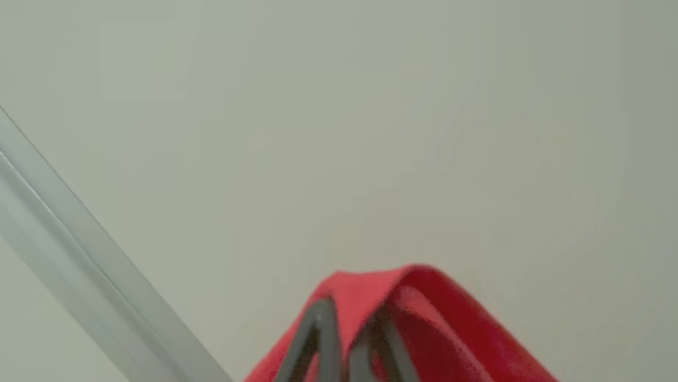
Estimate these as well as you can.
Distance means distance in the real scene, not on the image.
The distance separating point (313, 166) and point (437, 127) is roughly 8.8 centimetres.
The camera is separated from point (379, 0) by 38.6 centimetres.
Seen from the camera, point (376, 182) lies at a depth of 39.9 centimetres.
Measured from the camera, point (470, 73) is 37.7 centimetres away.
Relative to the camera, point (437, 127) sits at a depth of 38.5 centimetres.
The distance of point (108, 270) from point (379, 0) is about 29.0 centimetres.
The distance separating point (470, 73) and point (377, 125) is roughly 6.6 centimetres.
